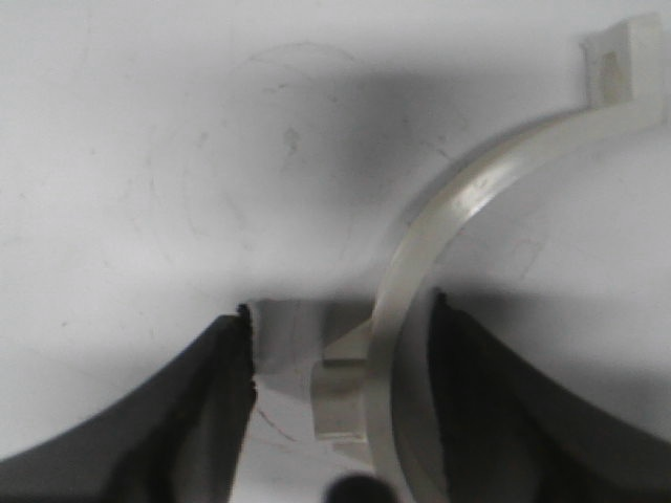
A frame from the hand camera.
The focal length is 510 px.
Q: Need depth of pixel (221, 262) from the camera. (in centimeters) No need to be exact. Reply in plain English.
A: That's 13 centimeters.
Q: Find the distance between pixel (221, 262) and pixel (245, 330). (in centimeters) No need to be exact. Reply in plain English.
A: My estimate is 2 centimeters.
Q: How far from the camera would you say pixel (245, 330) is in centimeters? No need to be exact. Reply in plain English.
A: 12 centimeters from the camera.
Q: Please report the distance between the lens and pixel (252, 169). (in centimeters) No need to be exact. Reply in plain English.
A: Looks like 13 centimeters.
